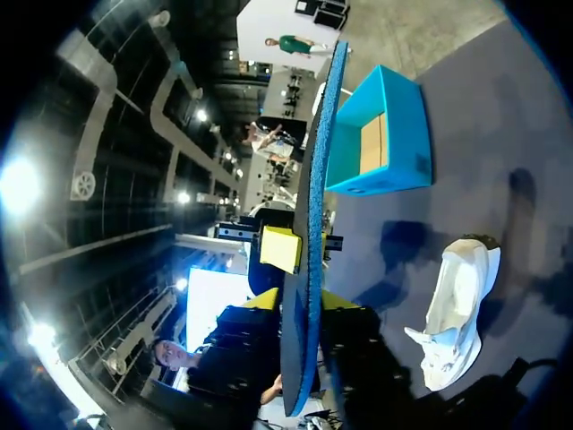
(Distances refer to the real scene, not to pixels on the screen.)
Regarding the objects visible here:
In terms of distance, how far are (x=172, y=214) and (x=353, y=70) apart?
21.777 feet

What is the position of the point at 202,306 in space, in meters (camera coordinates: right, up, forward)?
(-0.985, -0.885, 1.604)

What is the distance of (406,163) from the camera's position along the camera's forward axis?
0.327m

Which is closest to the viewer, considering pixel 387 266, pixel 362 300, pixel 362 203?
pixel 387 266

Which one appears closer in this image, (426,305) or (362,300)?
(426,305)

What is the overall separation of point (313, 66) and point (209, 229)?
6.859 m

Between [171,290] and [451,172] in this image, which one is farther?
[171,290]

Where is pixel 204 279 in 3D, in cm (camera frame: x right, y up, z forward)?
(-97.3, -61.4, 170.3)

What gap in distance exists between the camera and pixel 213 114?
245.62 inches

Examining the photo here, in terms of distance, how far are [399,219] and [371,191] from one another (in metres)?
0.136

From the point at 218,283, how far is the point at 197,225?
19.071ft

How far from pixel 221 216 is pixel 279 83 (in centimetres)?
547.6

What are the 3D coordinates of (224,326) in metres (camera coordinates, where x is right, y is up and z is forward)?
(-0.035, -0.050, 0.073)

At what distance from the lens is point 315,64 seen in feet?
13.954

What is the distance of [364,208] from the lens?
65.2 cm

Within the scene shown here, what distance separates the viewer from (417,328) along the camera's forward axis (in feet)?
1.043

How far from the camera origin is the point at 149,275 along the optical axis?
4.534m

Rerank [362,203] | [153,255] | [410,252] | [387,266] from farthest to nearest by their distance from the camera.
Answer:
[153,255], [362,203], [387,266], [410,252]

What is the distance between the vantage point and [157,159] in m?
4.332

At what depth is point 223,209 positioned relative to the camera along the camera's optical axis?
22.790 ft

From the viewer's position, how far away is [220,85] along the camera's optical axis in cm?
544.8

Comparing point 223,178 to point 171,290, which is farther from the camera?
point 223,178

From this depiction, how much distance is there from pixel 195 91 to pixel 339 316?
763.4cm
